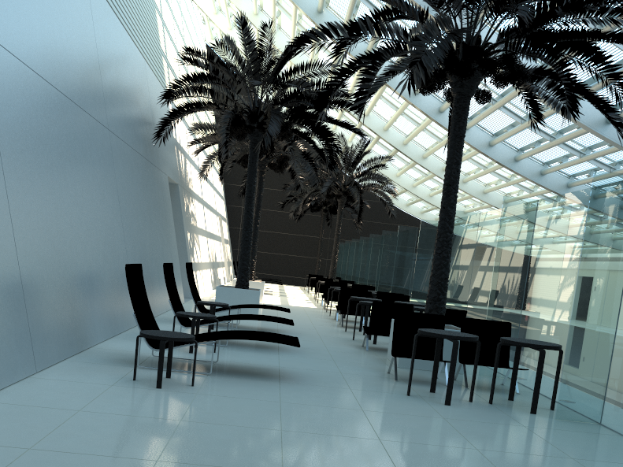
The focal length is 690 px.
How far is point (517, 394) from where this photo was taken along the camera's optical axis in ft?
28.6

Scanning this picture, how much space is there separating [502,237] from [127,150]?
704 centimetres

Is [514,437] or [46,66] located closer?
[514,437]

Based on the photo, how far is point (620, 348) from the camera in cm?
714

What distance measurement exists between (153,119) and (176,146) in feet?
12.5

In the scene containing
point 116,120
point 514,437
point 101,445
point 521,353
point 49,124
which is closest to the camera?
point 101,445

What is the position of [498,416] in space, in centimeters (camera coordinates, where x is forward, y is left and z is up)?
(704, -198, -192)

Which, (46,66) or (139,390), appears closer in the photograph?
(139,390)

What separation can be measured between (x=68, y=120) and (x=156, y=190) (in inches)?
257

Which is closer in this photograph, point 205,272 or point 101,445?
point 101,445

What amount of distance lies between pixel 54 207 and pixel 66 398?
3110 millimetres

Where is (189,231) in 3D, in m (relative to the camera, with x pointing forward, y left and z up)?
(21.13, 3.71, 0.05)

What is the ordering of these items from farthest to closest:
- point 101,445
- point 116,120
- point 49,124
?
1. point 116,120
2. point 49,124
3. point 101,445

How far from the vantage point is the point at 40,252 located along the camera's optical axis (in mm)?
7415

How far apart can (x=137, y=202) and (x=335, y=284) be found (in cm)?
1010

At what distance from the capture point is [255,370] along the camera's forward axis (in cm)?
833

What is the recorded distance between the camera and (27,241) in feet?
23.3

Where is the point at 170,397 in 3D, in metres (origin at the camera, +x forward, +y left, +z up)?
(6.25, 1.32, -1.52)

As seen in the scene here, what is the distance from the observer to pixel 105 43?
41.2 feet

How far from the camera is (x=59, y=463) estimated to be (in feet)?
13.2

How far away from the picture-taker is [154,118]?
56.5 feet

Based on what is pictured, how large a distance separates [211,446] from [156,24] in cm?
1718

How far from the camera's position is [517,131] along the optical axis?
66.0ft
